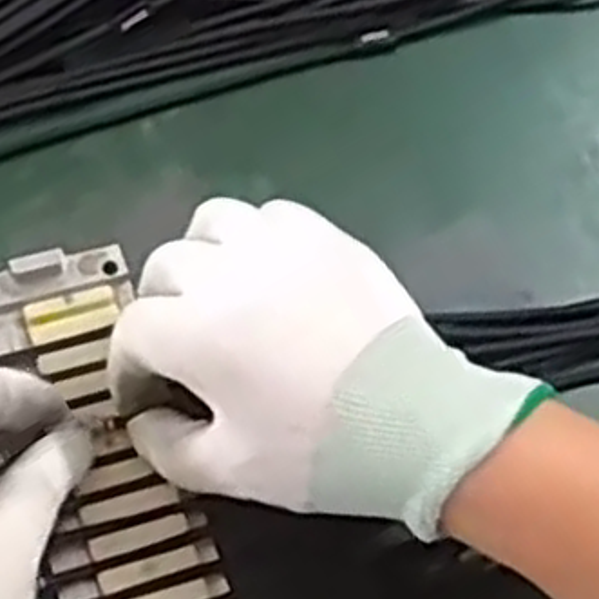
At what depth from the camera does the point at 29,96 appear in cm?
48.9

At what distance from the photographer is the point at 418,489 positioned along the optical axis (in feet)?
1.165

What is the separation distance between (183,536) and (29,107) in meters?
0.185

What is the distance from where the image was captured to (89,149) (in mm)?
495

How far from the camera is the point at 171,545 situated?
41.5 cm

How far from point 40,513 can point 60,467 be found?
0.019 m

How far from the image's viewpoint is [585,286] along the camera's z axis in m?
0.482

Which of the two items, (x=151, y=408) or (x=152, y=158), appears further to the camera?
(x=152, y=158)

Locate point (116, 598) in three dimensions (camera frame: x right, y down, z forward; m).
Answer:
(-0.061, 0.099, 0.405)

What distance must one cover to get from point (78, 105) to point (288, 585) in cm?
20.8

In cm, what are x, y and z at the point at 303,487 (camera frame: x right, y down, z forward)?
(0.1, 5.6, 36.7)

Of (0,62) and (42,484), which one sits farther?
(0,62)

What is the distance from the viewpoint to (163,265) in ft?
1.336

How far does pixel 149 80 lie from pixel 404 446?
216mm

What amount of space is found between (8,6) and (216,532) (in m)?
0.224

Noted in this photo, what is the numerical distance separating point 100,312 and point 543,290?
0.560 ft

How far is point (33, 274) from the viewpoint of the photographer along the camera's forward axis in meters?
0.453

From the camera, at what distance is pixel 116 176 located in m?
0.490

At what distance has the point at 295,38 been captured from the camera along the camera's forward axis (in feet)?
1.701

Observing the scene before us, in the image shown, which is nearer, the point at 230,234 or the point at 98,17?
the point at 230,234

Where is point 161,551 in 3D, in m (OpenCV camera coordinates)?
(-0.046, 0.085, 0.413)
